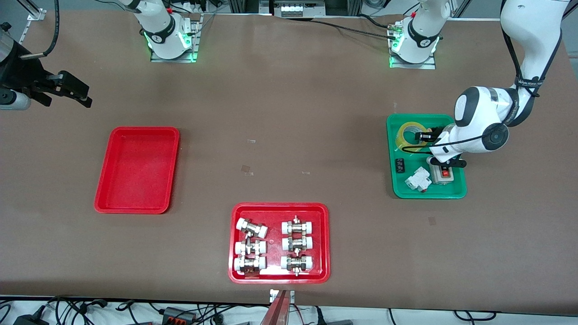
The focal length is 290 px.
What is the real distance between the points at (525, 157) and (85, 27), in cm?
192.1
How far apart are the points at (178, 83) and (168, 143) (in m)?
0.275
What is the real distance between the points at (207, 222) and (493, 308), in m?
0.992
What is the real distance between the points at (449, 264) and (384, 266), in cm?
22.3
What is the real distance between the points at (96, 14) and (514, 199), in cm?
190.3
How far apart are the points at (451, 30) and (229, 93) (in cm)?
102.7
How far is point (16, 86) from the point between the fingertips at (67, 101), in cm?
12.9
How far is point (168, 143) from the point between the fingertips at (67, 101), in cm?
49.2
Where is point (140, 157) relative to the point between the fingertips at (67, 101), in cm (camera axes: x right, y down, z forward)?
-7.7, 11.4, 47.3
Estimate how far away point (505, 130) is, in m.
0.725
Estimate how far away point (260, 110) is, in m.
1.191
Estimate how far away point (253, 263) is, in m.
0.957
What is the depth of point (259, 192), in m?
1.081
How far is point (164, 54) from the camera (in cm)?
125.2
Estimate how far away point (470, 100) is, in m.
0.765
